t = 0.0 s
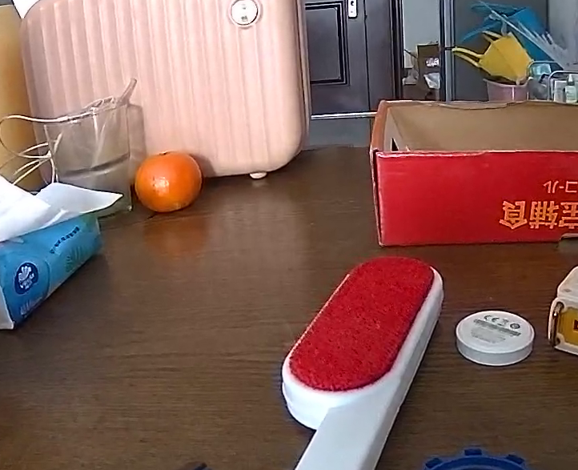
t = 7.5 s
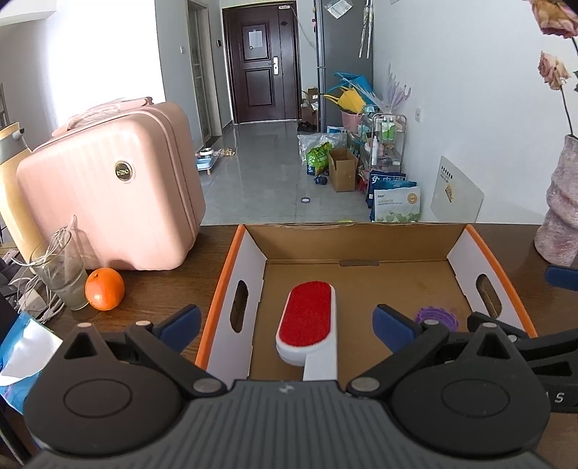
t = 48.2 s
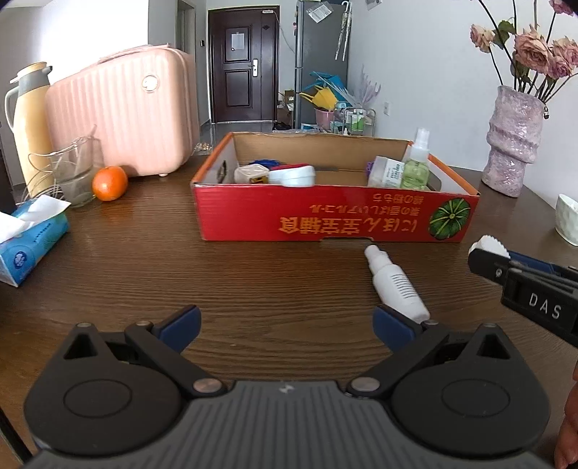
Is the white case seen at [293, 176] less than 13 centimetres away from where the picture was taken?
No
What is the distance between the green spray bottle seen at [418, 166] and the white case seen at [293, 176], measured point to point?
17.0 centimetres
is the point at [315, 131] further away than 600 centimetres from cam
No
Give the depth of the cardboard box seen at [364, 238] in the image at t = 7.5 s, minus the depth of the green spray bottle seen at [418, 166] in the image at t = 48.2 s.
7.8 centimetres
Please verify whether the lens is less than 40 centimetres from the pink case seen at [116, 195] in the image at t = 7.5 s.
Yes
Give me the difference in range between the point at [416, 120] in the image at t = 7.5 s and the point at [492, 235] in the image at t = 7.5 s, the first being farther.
103.3 centimetres
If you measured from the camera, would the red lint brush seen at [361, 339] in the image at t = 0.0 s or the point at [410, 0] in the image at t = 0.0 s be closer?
The red lint brush seen at [361, 339] in the image at t = 0.0 s
